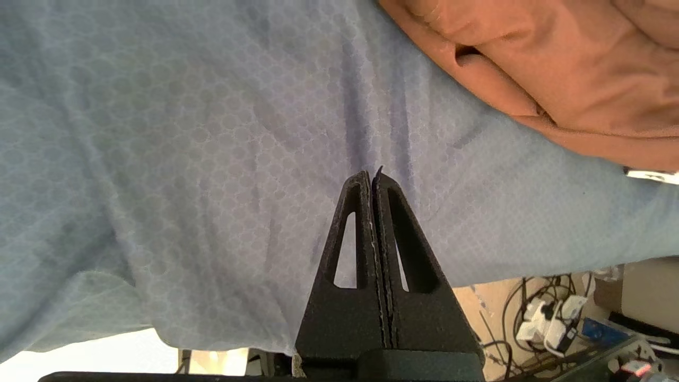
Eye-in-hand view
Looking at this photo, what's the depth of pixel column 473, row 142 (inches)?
Roughly 11 inches.
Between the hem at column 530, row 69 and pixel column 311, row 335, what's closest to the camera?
Pixel column 311, row 335.
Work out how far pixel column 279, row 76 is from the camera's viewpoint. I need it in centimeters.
Roughly 19 centimeters.
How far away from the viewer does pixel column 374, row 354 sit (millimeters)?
Roughly 63 millimeters.
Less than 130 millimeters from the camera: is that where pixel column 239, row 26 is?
No.
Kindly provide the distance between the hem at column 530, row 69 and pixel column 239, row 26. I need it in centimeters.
Roughly 19 centimeters.
